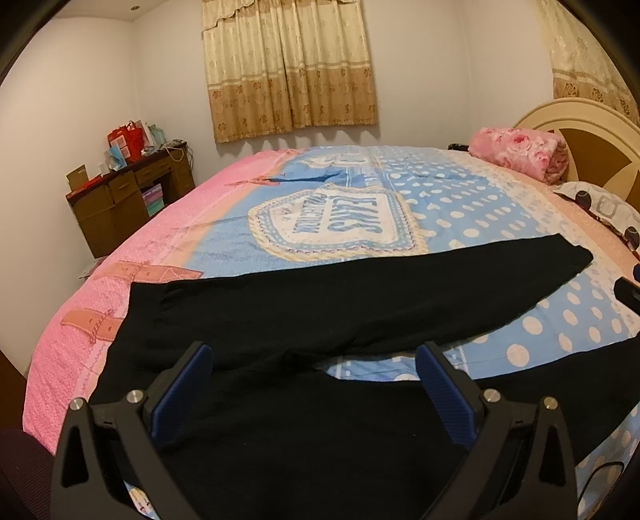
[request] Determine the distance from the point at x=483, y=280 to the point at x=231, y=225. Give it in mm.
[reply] Estimated: 444 mm.
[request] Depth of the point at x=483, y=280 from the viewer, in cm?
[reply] About 27.2 cm.
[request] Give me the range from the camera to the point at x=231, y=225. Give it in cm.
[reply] Roughly 45.6 cm.
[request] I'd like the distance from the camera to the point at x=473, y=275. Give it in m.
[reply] Depth: 0.283 m.
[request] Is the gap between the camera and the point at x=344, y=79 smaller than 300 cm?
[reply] yes
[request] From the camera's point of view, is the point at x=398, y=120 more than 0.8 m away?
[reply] yes
